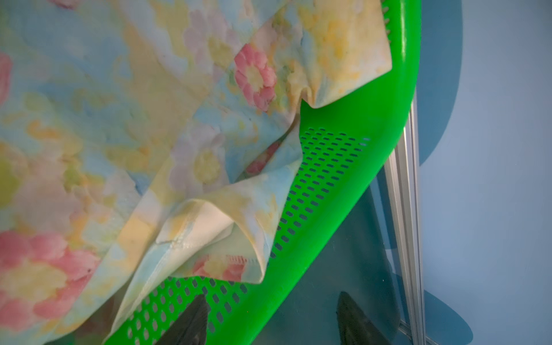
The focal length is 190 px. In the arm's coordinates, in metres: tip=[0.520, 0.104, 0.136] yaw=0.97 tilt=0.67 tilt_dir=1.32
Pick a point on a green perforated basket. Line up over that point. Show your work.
Green perforated basket: at (349, 132)
Going straight down, the gripper lands at: (216, 237)
Error right in the picture ≈ 0.129 m
Error up in the picture ≈ 0.074 m
Picture right, in the arm's axes = (cos(yaw), sin(yaw)) = (cos(0.97), sin(0.97)) = (0.565, 0.825)
Picture up, in the arm's axes = (-sin(yaw), cos(yaw)) = (-0.825, 0.565)
Move = error right × picture right + error up × picture up = 0.129 × (0.565, 0.825) + 0.074 × (-0.825, 0.565) = (0.012, 0.148) m
Target = tip + move = (0.520, 0.104) + (0.012, 0.148) = (0.532, 0.252) m
Distance to move = √(0.012² + 0.148²) = 0.148 m
Already lined up (within 0.02 m)? 0.148 ≥ 0.02, so no
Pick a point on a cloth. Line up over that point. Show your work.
Cloth: at (152, 95)
Going straight down, the gripper lands at: (216, 237)
Error right in the picture ≈ -0.029 m
Error up in the picture ≈ 0.093 m
Picture right, in the arm's axes = (cos(yaw), sin(yaw)) = (cos(0.97), sin(0.97)) = (0.565, 0.825)
Picture up, in the arm's axes = (-sin(yaw), cos(yaw)) = (-0.825, 0.565)
Move = error right × picture right + error up × picture up = -0.029 × (0.565, 0.825) + 0.093 × (-0.825, 0.565) = (-0.093, 0.029) m
Target = tip + move = (0.520, 0.104) + (-0.093, 0.029) = (0.427, 0.133) m
Distance to move = √((-0.093)² + 0.029²) = 0.097 m
Already lined up (within 0.02 m)? 0.097 ≥ 0.02, so no
